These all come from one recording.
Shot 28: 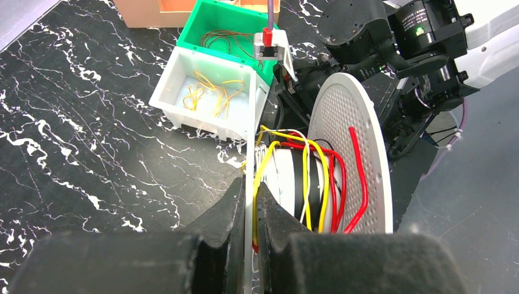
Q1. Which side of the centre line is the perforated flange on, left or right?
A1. Right

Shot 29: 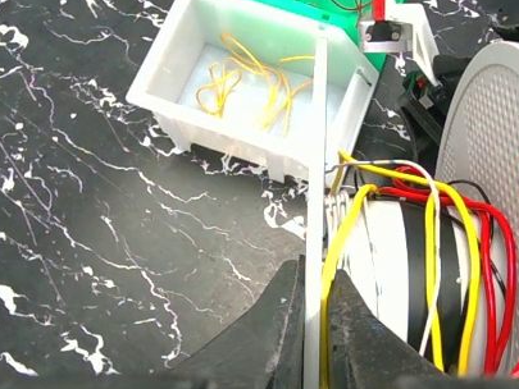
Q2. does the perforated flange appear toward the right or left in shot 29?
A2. Right

